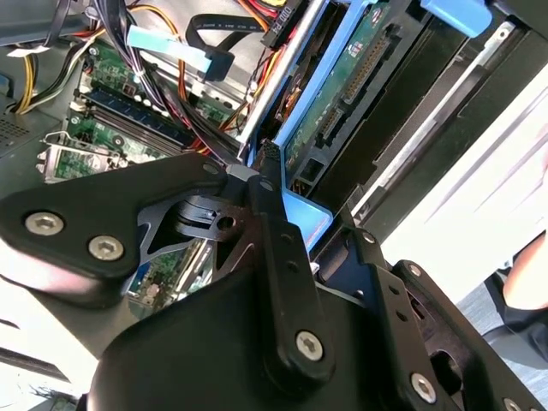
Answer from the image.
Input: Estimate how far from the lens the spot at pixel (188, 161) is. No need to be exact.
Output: 11cm, roughly.
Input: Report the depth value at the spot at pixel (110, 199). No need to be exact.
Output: About 8cm from the camera.
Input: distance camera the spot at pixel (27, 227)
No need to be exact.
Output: Somewhere near 6cm.
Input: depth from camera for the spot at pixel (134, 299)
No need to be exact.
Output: The spot at pixel (134, 299) sits about 41cm away.
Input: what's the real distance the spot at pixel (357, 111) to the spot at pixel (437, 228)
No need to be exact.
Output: Just about 34cm.
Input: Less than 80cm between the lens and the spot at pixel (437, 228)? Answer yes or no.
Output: Yes.
